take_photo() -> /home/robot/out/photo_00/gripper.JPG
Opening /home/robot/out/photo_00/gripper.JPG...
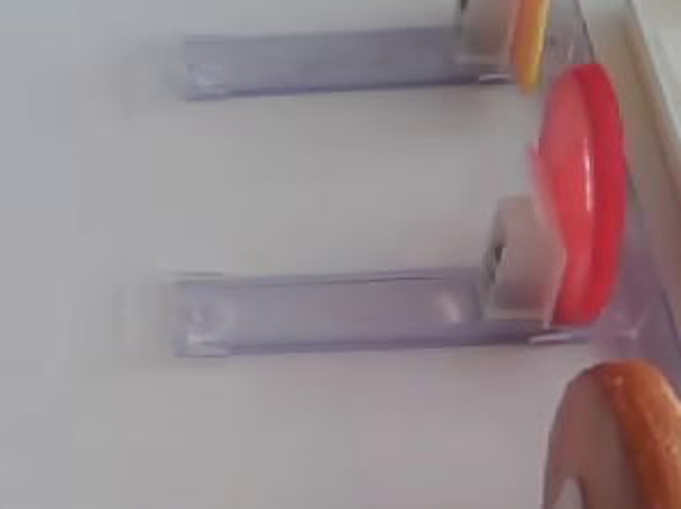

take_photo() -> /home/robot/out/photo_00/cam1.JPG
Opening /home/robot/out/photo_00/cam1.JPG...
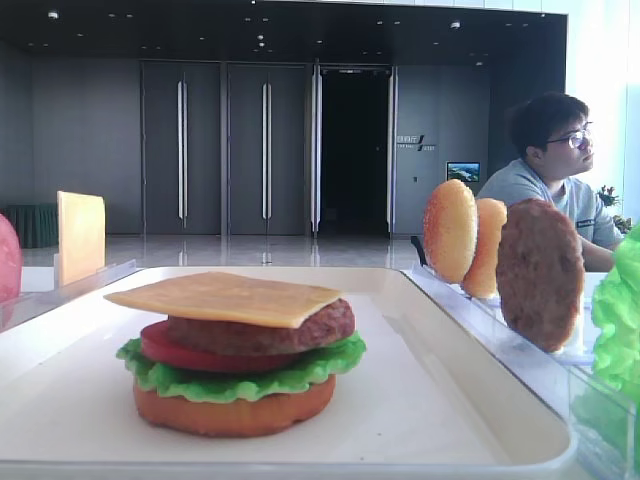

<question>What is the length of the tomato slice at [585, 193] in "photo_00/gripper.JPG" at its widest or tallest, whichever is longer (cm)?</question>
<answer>about 8.1 centimeters</answer>
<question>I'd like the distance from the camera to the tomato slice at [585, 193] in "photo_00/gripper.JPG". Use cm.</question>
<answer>about 33.8 centimeters</answer>
